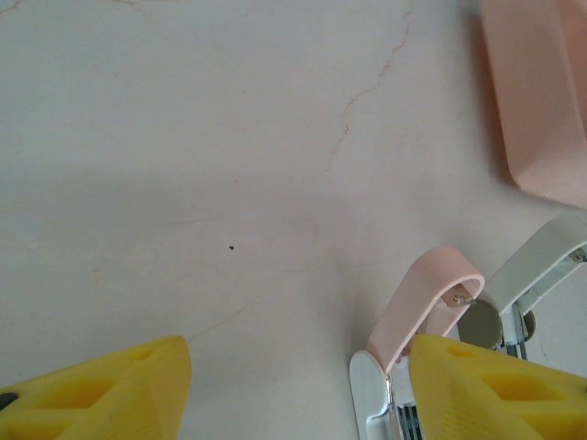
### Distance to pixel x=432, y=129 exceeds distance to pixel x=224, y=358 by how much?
That's about 8.7 centimetres.

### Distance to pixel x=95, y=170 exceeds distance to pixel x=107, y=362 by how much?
That's about 7.1 centimetres.

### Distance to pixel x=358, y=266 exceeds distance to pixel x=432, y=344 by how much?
That's about 9.9 centimetres.

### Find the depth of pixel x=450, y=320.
Pixel x=450, y=320 sits about 13.6 centimetres away.

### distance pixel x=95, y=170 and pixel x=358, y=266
Looks like 12.7 centimetres.

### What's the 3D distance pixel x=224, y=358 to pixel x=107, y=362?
Just about 7.5 centimetres.

